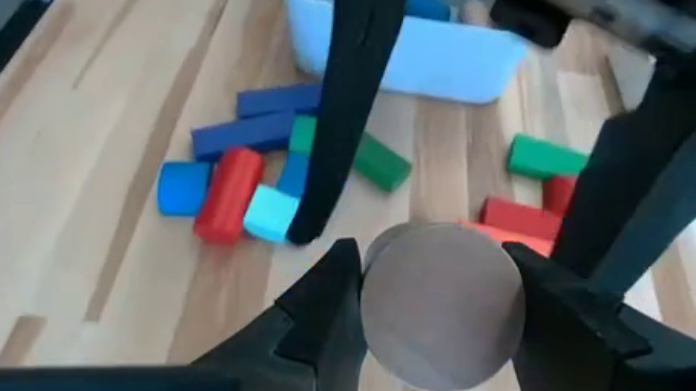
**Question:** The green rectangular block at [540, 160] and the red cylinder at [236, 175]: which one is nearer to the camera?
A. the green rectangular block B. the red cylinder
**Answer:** B

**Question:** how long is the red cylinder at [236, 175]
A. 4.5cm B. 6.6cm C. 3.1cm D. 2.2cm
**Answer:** B

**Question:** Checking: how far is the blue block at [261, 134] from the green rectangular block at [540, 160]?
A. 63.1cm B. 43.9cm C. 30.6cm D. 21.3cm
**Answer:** D

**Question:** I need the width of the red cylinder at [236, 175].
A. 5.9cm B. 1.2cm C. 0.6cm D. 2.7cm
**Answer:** D

